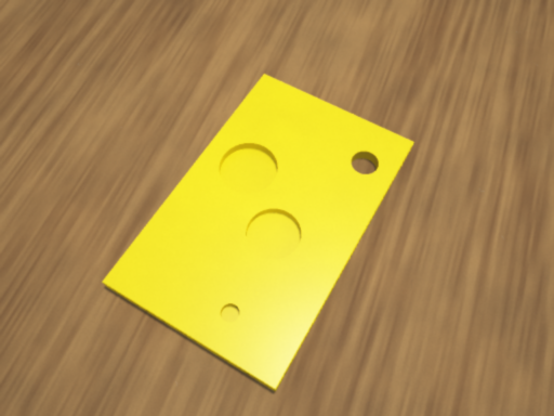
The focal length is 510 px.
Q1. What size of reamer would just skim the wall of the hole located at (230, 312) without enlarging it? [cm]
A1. ~1.1 cm

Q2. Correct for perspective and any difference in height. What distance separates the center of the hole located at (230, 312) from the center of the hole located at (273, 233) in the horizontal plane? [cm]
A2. ~5.6 cm

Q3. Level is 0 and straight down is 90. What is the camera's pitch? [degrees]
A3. ~63°

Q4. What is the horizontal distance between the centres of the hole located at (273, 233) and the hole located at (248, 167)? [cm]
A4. ~5.1 cm

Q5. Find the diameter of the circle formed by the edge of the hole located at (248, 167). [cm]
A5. ~3.9 cm

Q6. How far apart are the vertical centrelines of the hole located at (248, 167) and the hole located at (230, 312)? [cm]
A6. ~9.9 cm

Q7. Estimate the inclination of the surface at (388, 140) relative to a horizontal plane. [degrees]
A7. ~0°

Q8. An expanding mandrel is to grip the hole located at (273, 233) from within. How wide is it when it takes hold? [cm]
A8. ~3.5 cm

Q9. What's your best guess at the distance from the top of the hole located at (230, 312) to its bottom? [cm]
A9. ~0.5 cm

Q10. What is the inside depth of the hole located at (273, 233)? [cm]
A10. ~0.6 cm

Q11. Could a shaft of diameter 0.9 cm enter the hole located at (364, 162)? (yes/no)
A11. yes

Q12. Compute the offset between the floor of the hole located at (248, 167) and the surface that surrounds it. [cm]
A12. ~0.7 cm

